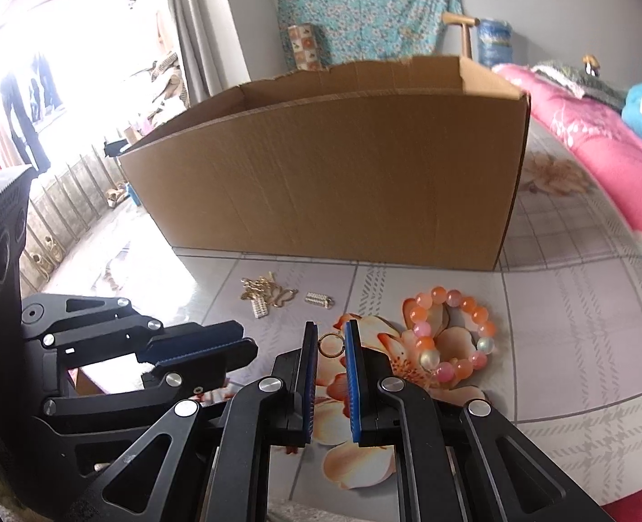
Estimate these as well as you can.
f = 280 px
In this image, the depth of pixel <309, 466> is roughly 0.107 m.
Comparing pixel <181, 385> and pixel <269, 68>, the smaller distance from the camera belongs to pixel <181, 385>.
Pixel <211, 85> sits 1.538 m from the camera.
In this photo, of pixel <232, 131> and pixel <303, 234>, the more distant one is pixel <303, 234>.
